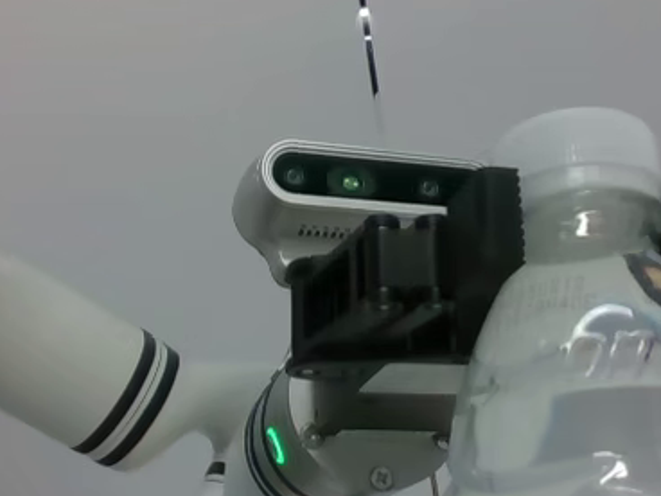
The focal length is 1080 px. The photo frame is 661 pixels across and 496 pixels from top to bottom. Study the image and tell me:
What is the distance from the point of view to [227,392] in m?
0.46

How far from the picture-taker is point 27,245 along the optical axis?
770 mm

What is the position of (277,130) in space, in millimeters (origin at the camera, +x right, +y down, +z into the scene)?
(-38, -84, 783)

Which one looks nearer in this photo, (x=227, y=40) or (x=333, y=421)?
(x=333, y=421)

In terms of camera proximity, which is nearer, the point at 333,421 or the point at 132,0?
the point at 333,421

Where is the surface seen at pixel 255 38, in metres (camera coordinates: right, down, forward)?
(-0.052, -0.147, 0.782)

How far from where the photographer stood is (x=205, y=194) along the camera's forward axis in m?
0.78

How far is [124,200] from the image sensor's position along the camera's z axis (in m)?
0.78

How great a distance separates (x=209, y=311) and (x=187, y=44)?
18.9 cm

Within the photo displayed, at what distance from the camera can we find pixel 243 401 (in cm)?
45.5

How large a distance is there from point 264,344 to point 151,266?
0.318 ft

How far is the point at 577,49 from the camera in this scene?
787 millimetres

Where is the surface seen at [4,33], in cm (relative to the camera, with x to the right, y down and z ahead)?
(-22.4, -14.7, 77.2)

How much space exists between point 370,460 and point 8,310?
0.509 feet

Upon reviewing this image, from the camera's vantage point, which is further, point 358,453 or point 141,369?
point 141,369

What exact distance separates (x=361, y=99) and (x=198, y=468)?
287 millimetres

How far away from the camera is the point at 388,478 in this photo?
0.37 metres

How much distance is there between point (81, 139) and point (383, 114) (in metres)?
0.21

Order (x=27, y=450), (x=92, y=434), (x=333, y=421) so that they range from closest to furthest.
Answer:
(x=333, y=421), (x=92, y=434), (x=27, y=450)

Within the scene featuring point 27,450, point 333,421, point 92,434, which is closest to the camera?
point 333,421

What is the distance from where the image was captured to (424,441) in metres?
0.36

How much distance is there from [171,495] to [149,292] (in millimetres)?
145

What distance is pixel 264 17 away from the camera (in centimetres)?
78.2
